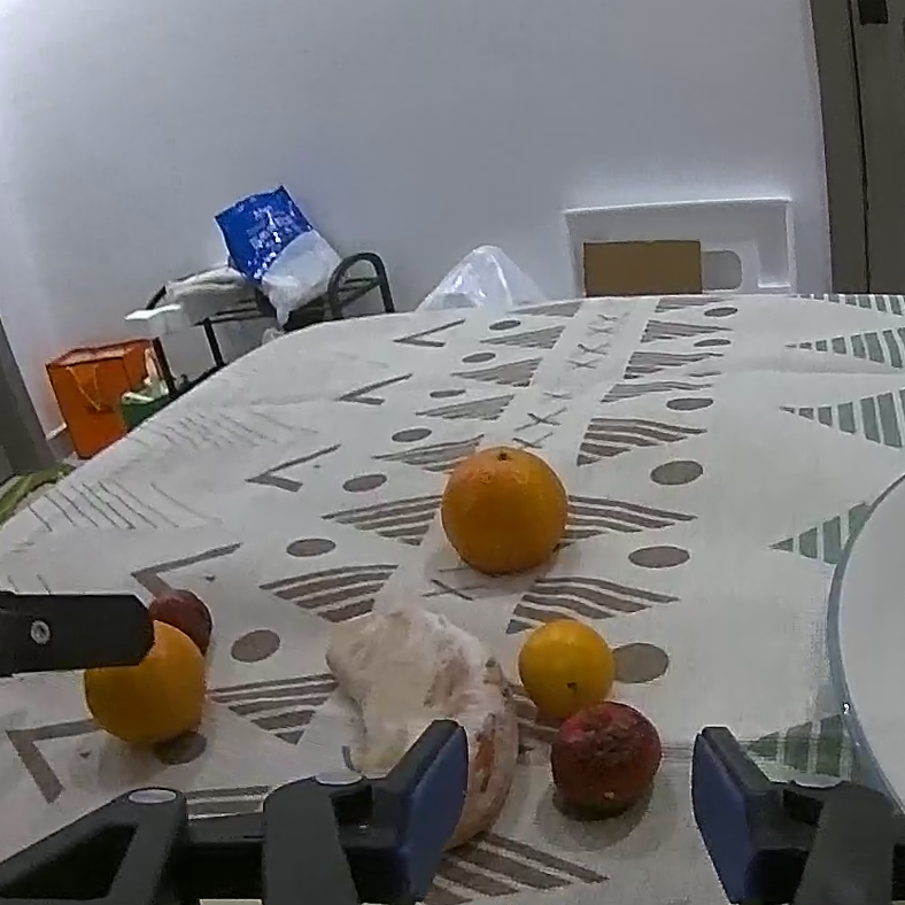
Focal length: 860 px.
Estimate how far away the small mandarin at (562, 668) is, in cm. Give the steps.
True size ≈ 2.5 cm
Opposite edges: (523, 688), (609, 645)
Size in the image = sqrt((609 - 523)^2 + (688 - 645)^2) = 96 px
Depth = focal length * true size / size in the image = 860 * 2.5 / 96 = 22.4 cm
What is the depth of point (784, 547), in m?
0.264
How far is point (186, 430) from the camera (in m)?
0.445
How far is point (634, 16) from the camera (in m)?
1.431
